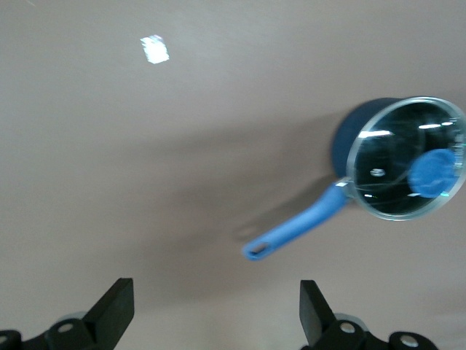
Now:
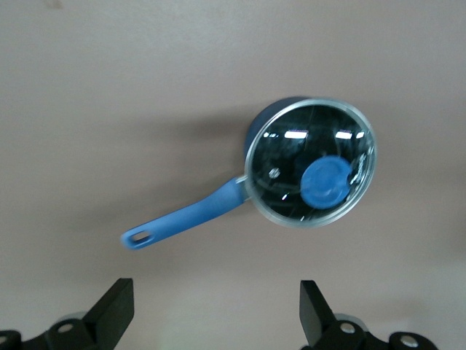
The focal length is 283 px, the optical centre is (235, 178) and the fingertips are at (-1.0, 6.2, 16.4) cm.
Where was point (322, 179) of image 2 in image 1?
[430, 171]
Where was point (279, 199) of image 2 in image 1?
[383, 196]
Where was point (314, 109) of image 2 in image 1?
[409, 108]
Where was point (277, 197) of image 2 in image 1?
[380, 195]
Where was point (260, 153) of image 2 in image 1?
[362, 156]
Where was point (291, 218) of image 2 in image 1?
[395, 212]
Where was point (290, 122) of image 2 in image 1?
[389, 123]
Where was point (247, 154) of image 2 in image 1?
[347, 158]
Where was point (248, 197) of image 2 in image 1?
[352, 198]
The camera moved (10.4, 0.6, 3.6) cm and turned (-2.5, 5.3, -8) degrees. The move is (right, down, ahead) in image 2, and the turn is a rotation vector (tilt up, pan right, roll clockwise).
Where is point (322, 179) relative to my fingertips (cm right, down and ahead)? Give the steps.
In image 1: (430, 171)
Lens distortion: small
With the camera's turn undone = (430, 171) rotated by (2.5, -5.3, 8) degrees = (394, 183)
Shift in x = 394 - 322 = 72 px
Pixels from centre = 394 - 235 = 159 px
Depth = (focal length * move right - pixels from centre * move ahead) / shift = (283 * 10.4 - 159 * 3.6) / 72 = (2943.2 - 572.4) / 72 = 2370.8 / 72 = 32.9 cm
Right of the camera = (x - centre x) * depth / focal length = (322 - 235) * 32.9 / 283 = 10.1 cm
Down from the camera = (y - centre y) * depth / focal length = (179 - 178) * 32.9 / 283 = 0.1 cm
From the fingertips = (right, down, depth) - fingertips = (10.1, 0.1, 32.9) - (-1.0, 6.2, 16.4) = (11.1, -6.1, 16.5) cm
Between the fingers? no
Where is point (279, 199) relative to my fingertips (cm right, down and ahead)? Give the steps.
In image 1: (383, 196)
Lens distortion: small
With the camera's turn undone = (383, 196) rotated by (2.5, -5.3, 8) degrees = (348, 201)
Shift in x = 348 - 279 = 69 px
Pixels from centre = 348 - 235 = 113 px
Depth = (focal length * move right - pixels from centre * move ahead) / shift = (283 * 10.4 - 113 * 3.6) / 69 = (2943.2 - 406.8) / 69 = 2536.4 / 69 = 36.8 cm
Right of the camera = (x - centre x) * depth / focal length = (279 - 235) * 36.8 / 283 = 5.7 cm
Down from the camera = (y - centre y) * depth / focal length = (199 - 178) * 36.8 / 283 = 2.7 cm
From the fingertips = (right, down, depth) - fingertips = (5.7, 2.7, 36.8) - (-1.0, 6.2, 16.4) = (6.7, -3.5, 20.4) cm
Between the fingers? no
